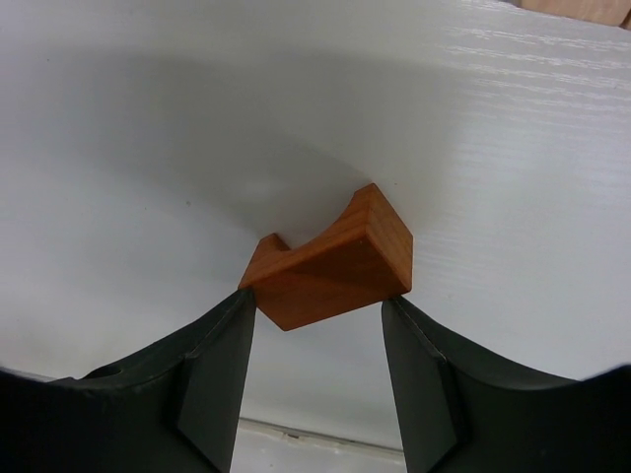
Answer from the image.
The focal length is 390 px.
Seen from the camera, which is farther off, the point at 327,169 or the point at 318,449? Format: JSON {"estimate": "point at 318,449"}
Is the point at 207,251 less than 34 cm from the camera? Format: JSON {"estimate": true}
Out of the point at 600,203 and the point at 586,72, which one is the farther away? Format: JSON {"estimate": "point at 600,203"}
Please tell me the depth of the point at 350,170 as seen from the camera. Answer in cm. Format: JSON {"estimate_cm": 14.2}
Please tell me the depth of the point at 104,56 as seen from the camera. Answer in cm. Format: JSON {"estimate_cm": 12.9}
